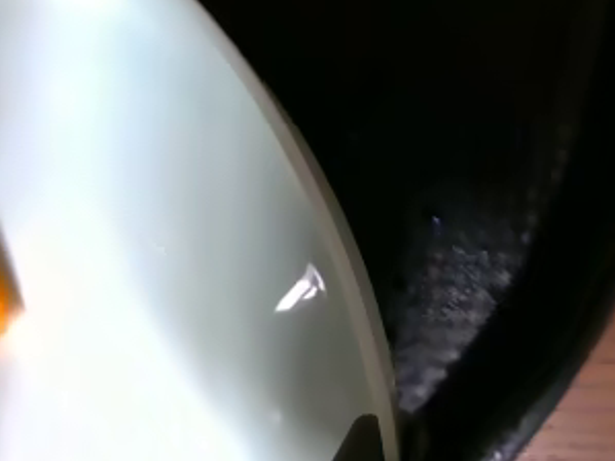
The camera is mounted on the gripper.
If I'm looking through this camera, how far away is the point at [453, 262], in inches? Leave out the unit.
5.6
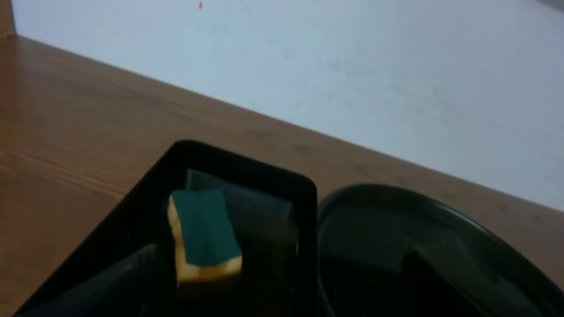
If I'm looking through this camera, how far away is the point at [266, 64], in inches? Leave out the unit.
22.7
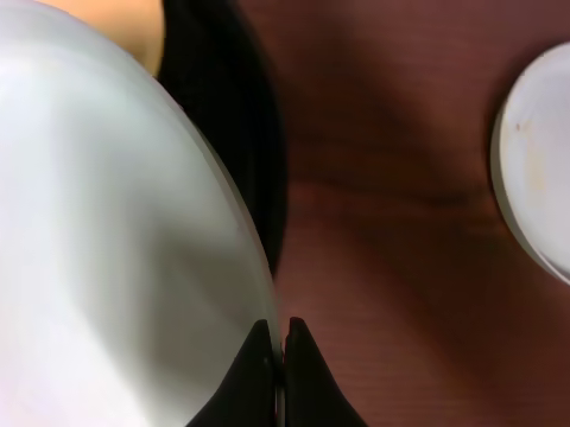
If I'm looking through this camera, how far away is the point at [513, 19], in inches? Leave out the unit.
11.7
